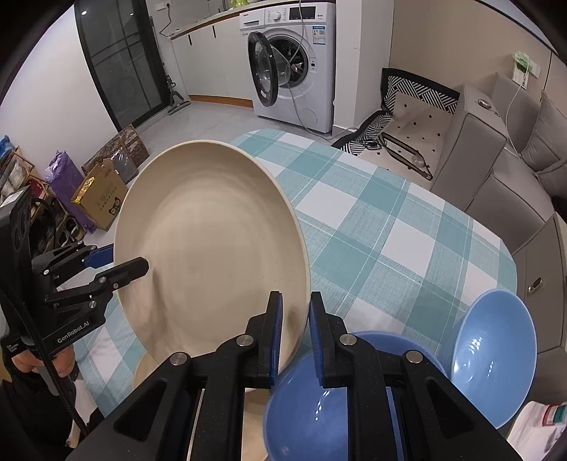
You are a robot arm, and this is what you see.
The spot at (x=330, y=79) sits 89.6 cm from the camera.
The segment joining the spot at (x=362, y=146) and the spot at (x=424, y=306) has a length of 113.3 cm.
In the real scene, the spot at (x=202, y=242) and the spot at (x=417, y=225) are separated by 32.1 cm, point to point.
